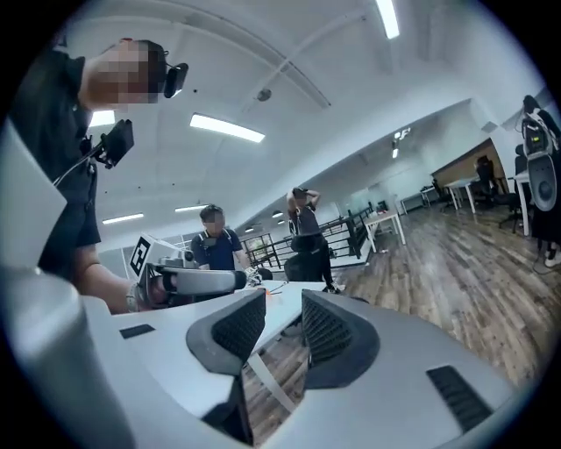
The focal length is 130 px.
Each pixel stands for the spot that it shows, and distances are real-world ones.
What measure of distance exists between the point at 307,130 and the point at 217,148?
2.266 meters

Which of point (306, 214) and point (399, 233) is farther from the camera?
point (399, 233)

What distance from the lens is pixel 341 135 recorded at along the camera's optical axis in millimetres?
2347

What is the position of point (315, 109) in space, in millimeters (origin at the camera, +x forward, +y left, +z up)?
(2431, -723, 2640)

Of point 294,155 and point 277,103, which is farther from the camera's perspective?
point 294,155

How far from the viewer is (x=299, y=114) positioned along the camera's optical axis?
8.343 ft

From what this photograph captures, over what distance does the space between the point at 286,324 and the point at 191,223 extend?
5.254 metres

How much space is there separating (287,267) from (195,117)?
2.012m

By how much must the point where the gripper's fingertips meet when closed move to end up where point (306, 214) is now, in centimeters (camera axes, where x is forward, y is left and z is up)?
(167.6, -31.7, 18.4)

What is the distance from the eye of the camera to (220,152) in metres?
3.037

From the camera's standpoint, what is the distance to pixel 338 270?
8.913 ft

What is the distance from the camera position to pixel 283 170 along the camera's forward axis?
11.481 ft

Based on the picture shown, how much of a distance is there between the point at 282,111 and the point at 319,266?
10.269ft

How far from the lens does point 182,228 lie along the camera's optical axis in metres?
4.137

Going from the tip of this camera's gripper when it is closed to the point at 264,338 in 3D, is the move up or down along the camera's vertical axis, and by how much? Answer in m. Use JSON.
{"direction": "down", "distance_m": 0.412}

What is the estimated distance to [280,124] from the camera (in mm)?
2745

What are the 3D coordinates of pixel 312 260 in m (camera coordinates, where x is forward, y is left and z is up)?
(1.101, -0.248, -0.318)

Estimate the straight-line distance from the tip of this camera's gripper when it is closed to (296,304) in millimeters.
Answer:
642

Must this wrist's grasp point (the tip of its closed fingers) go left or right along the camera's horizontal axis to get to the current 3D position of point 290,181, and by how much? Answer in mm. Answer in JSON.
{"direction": "right", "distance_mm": 192}

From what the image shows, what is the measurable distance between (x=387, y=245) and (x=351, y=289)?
1995 mm

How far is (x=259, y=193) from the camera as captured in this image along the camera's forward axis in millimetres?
4295

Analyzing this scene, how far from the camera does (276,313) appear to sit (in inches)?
23.51

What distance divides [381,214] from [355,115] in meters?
2.589

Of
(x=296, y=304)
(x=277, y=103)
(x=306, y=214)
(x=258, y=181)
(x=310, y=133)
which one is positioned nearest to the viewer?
(x=296, y=304)

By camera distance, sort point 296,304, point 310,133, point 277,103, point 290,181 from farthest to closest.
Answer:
point 290,181 → point 310,133 → point 277,103 → point 296,304

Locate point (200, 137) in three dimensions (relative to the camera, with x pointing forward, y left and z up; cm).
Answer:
(233.0, 184.3, 192.1)
